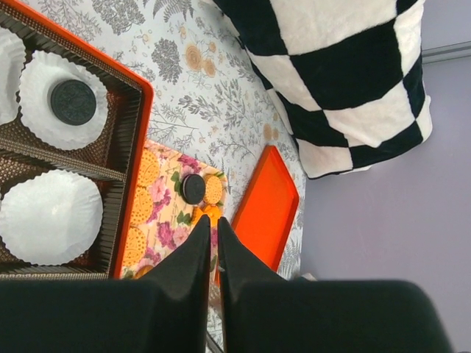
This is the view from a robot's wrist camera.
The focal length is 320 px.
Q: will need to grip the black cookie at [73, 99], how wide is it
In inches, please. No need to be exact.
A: Around 2 in.
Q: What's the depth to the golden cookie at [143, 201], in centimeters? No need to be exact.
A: Around 40 cm.
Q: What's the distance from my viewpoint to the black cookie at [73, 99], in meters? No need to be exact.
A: Around 0.32 m.
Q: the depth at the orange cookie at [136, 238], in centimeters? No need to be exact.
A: Around 39 cm.
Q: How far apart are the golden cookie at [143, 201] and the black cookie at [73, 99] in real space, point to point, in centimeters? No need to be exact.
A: Around 14 cm.
